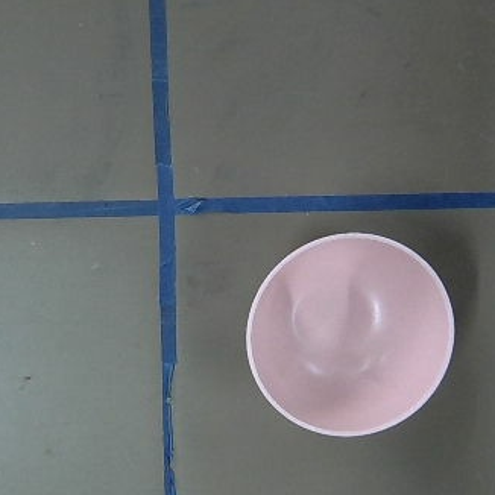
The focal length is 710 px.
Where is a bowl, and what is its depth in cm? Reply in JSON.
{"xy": [351, 334], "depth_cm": 45.2}
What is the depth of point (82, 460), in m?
0.469
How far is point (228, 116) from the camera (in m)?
0.429
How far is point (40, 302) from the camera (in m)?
0.448
